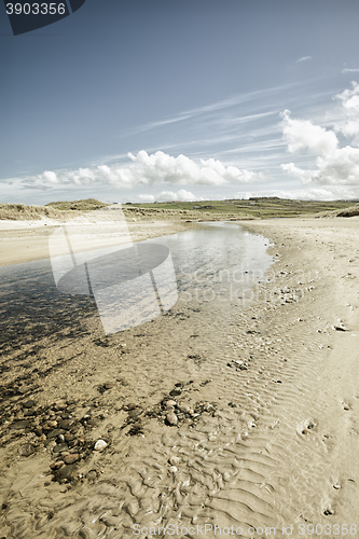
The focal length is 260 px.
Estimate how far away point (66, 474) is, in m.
3.961
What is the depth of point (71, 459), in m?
4.225
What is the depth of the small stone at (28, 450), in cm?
446.9
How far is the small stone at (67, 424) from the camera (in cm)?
498.4
